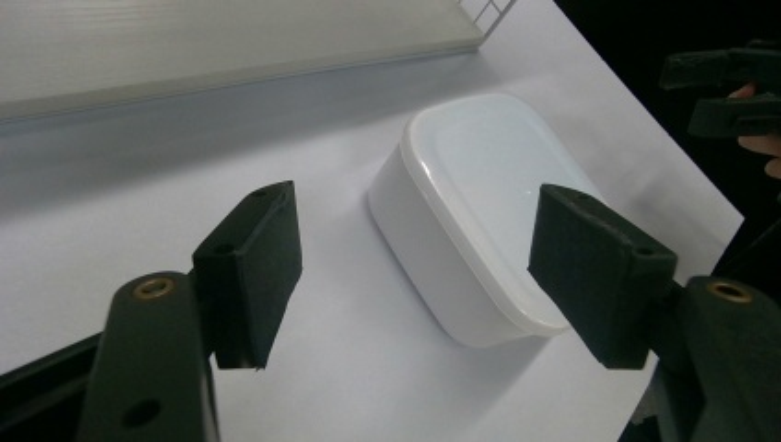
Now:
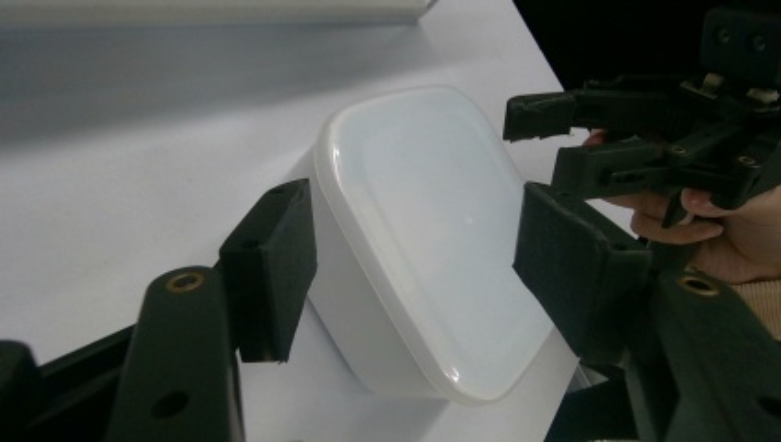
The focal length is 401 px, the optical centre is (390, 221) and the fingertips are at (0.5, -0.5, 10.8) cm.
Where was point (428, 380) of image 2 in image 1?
[511, 321]
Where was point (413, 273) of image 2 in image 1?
[485, 231]
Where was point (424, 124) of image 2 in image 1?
[485, 121]
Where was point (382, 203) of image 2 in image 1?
[455, 179]
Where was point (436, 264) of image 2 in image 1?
[504, 227]
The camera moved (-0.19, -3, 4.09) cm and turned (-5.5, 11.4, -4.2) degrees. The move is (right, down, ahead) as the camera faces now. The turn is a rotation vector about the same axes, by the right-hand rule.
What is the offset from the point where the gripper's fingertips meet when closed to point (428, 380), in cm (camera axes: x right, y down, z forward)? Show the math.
In image 1: (511, 321)
Lens distortion: small
Corrected for the turn = (511, 321) rotated by (5.5, -11.4, 4.2) degrees = (421, 283)
Shift in y = 283 − 380 = -97 px
Pixels from centre = 283 − 221 = 62 px
Depth = (focal length × move down − pixels from centre × move ahead) ÷ shift = (401 × (-3) − 62 × 4.09) ÷ (-97) = (-1203 − 253.58) ÷ (-97) = -1456.58 ÷ (-97) = 15.0 cm
Right of the camera = (x − centre x) × depth ÷ focal length = (428 − 390) × 15.0 ÷ 401 = 1.4 cm
Down from the camera = (y − centre y) × depth ÷ focal length = (380 − 221) × 15.0 ÷ 401 = 5.9 cm
Offset = (right, down, depth) − fingertips = (1.4, 5.9, 15.0) − (0.5, -0.5, 10.8) = (0.9, 6.4, 4.2) cm
Would the fingertips close on that exact spot? no
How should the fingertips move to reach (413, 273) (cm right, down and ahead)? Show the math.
In image 1: (485, 231)
Lens distortion: small
Corrected for the turn = (485, 231) rotated by (5.5, -11.4, 4.2) degrees = (404, 196)
Shift in y = 196 − 273 = -77 px
Pixels from centre = 196 − 221 = -25 px
Depth = (focal length × move down − pixels from centre × move ahead) ÷ shift = (401 × (-3) − (-25) × 4.09) ÷ (-77) = (-1203 − (-102.25)) ÷ (-77) = -1100.75 ÷ (-77) = 14.3 cm
Right of the camera = (x − centre x) × depth ÷ focal length = (413 − 390) × 14.3 ÷ 401 = 0.8 cm
Down from the camera = (y − centre y) × depth ÷ focal length = (273 − 221) × 14.3 ÷ 401 = 1.9 cm
Offset = (right, down, depth) − fingertips = (0.8, 1.9, 14.3) − (0.5, -0.5, 10.8) = (0.3, 2.4, 3.5) cm
Would the fingertips close on that exact spot? no
